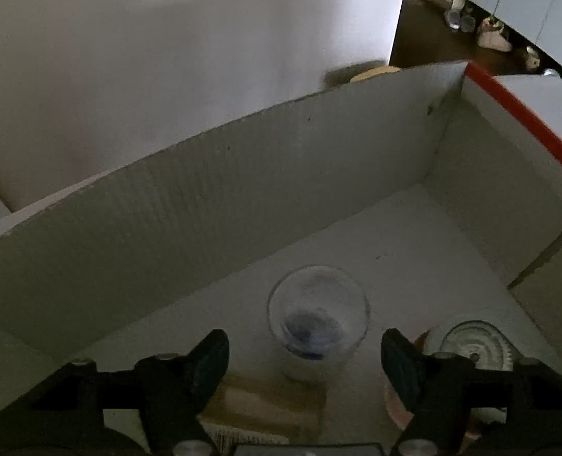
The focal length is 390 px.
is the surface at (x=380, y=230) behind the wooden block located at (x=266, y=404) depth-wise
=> Yes
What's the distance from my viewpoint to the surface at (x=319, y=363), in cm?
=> Around 13.5 cm
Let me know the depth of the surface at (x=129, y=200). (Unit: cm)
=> Around 13.8 cm
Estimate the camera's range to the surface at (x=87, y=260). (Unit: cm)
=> Around 14.6 cm
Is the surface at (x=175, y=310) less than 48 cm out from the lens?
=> Yes
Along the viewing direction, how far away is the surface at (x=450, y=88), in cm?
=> Around 18.7 cm
